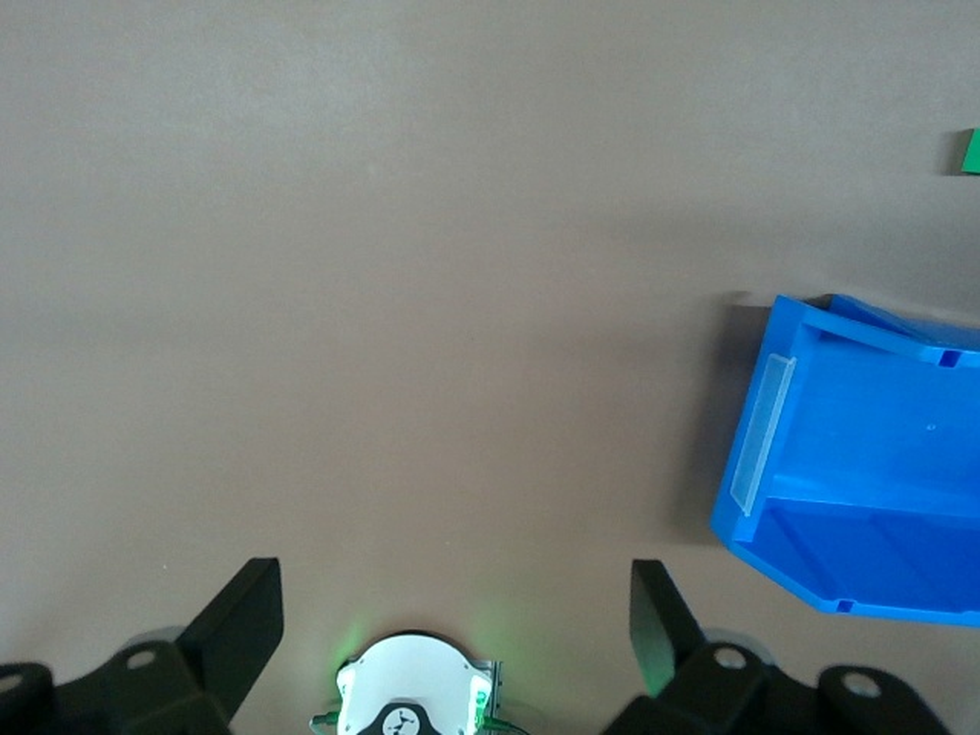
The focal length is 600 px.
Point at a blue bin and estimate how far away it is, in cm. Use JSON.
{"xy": [849, 498], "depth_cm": 61.8}
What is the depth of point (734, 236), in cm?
52.3
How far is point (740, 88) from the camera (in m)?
0.480
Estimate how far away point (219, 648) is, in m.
0.118
